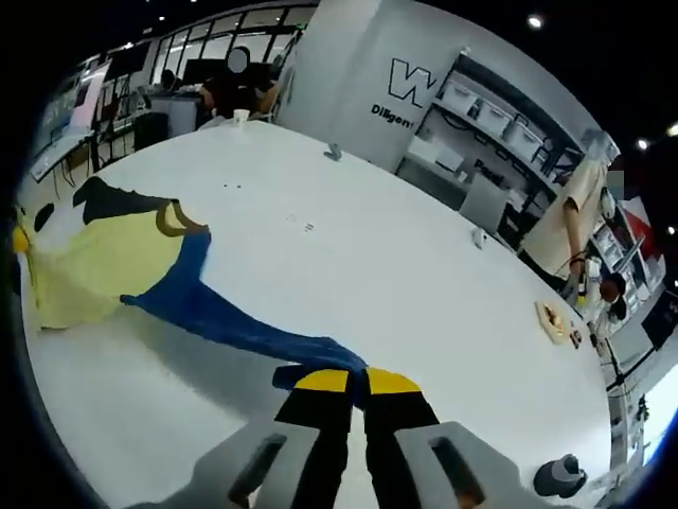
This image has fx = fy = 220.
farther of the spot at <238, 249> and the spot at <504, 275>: spot at <504, 275>
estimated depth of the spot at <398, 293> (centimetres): 39.3
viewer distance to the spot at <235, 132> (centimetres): 70.1
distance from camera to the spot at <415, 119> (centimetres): 199.4
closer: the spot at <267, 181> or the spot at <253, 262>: spot at <253, 262>
